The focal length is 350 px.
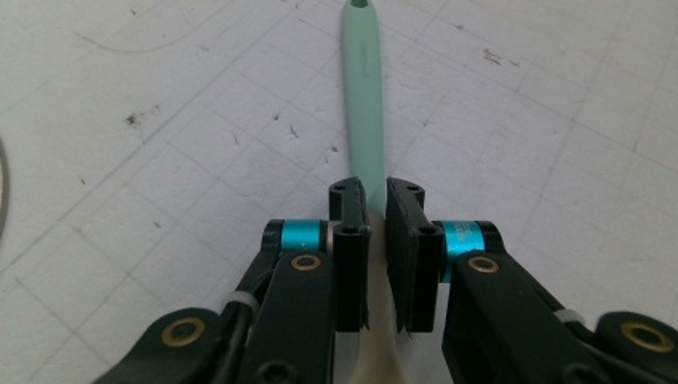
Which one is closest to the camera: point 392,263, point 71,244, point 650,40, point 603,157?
point 392,263

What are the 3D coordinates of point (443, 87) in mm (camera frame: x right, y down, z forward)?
(42, -42, 140)

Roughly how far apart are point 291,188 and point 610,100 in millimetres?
134

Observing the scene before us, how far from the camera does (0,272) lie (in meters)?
0.104

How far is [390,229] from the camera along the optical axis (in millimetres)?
90

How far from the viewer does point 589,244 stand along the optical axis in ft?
0.376

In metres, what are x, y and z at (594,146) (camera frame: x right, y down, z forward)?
(0.097, -0.017, 0.131)

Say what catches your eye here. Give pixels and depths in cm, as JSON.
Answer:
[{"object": "mint-green spatula", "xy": [363, 104], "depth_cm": 13.3}]

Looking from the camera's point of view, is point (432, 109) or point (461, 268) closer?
point (461, 268)

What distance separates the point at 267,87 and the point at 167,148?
0.145 ft

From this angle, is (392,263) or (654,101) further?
(654,101)

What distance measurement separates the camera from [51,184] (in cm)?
11.6

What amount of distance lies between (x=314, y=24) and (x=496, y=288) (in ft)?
0.439

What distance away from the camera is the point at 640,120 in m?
0.137

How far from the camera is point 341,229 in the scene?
75 mm

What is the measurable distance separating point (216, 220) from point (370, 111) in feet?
0.223

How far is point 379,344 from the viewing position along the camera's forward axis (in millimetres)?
86

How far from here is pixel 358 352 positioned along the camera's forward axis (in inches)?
3.35
